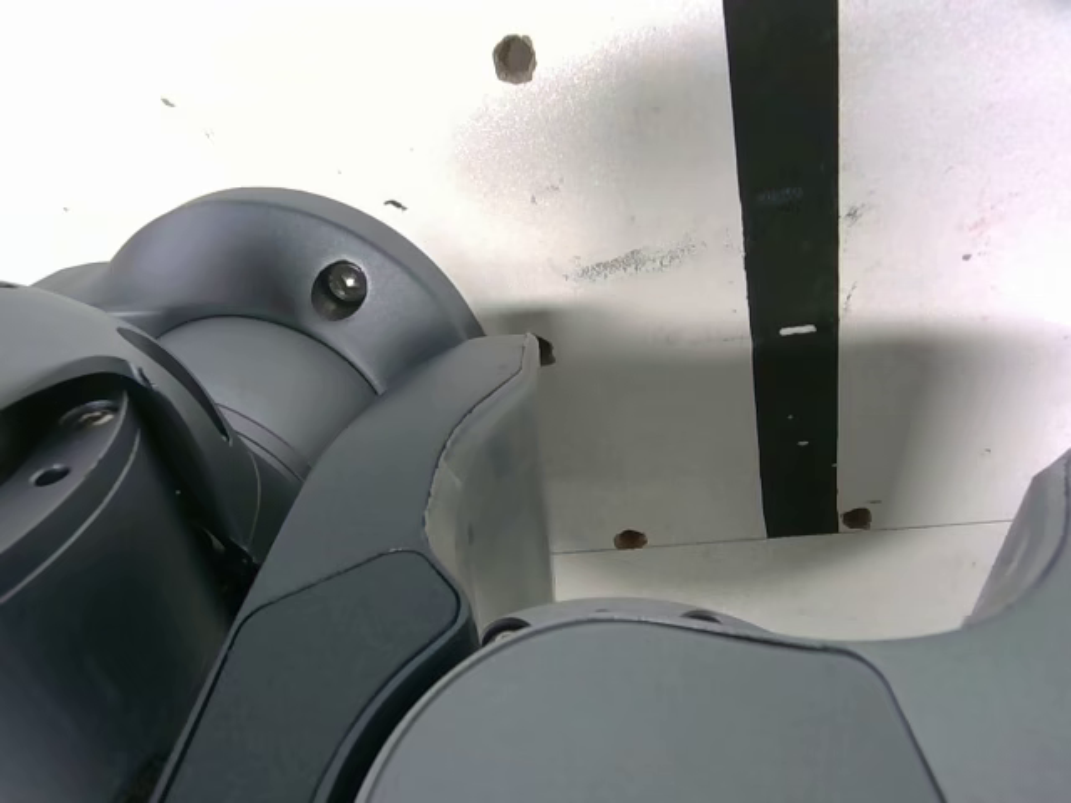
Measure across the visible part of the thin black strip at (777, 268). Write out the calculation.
Real span ≈ 2.0 cm
Edges: (745, 269), (837, 268)
Span in the image = √((837 − 745)² + (269 − 268)²) = 92 px
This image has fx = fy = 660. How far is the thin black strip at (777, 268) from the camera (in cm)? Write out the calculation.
Distance = focal length × real span ÷ span in the image = 660 × 2.0 ÷ 92 = 14.3 cm
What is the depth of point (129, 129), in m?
0.146
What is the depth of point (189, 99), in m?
0.140
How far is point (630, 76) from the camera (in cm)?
12.8
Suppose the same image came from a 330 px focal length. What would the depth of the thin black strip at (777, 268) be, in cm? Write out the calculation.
Distance = focal length × real span ÷ span in the image = 330 × 2.0 ÷ 92 = 7.2 cm
